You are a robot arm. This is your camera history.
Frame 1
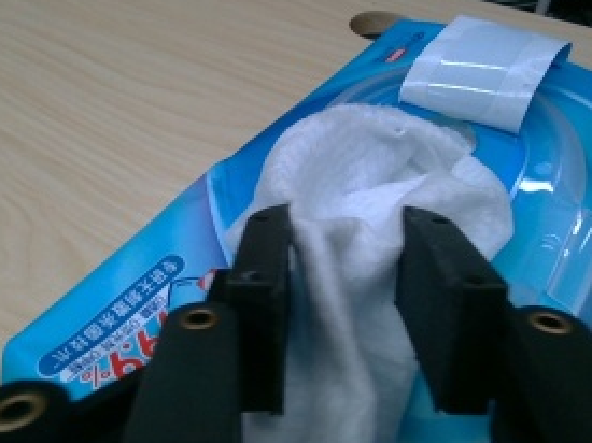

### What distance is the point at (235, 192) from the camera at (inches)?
4.7 inches.

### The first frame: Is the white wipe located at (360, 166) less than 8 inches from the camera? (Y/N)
Y.

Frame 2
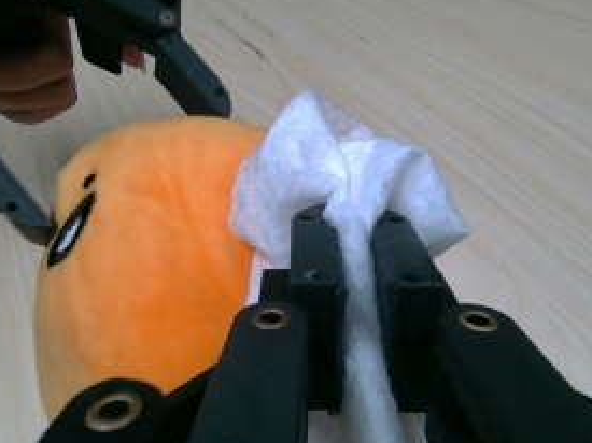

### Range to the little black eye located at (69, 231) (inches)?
5.0 inches.

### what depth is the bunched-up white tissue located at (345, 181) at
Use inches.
4.1 inches.

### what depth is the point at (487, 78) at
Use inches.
13.0 inches.

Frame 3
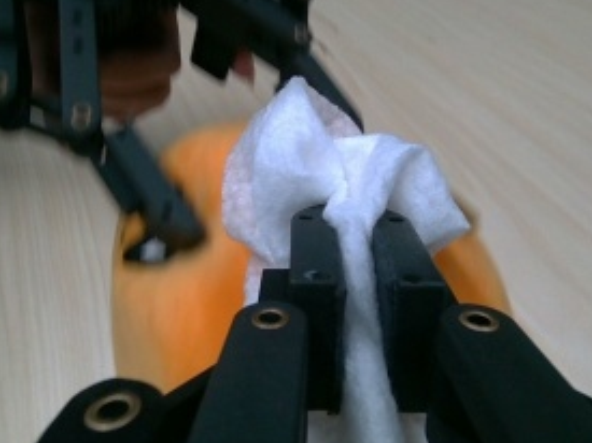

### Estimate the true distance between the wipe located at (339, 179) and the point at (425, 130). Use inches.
8.6 inches.

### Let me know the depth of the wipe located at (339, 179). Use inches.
3.7 inches.

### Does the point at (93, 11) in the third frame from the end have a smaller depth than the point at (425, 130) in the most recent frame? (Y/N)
N.

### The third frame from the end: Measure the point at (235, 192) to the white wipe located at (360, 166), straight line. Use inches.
1.3 inches.

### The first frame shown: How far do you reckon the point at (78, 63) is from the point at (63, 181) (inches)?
4.6 inches.

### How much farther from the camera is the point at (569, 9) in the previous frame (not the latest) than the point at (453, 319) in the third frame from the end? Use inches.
12.5 inches.

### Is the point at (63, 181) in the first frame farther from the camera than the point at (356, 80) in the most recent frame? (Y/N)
N.

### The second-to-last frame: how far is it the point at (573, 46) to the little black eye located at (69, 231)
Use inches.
14.9 inches.

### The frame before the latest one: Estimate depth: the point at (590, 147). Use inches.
10.8 inches.

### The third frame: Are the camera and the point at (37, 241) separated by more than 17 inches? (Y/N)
N.

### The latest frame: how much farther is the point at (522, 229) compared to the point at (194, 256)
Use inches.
5.0 inches.

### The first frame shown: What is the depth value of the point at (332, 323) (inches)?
3.5 inches.

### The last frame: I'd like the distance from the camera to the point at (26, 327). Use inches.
8.7 inches.

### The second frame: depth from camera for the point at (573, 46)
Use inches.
13.8 inches.

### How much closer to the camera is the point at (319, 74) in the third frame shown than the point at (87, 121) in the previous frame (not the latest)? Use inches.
6.8 inches.

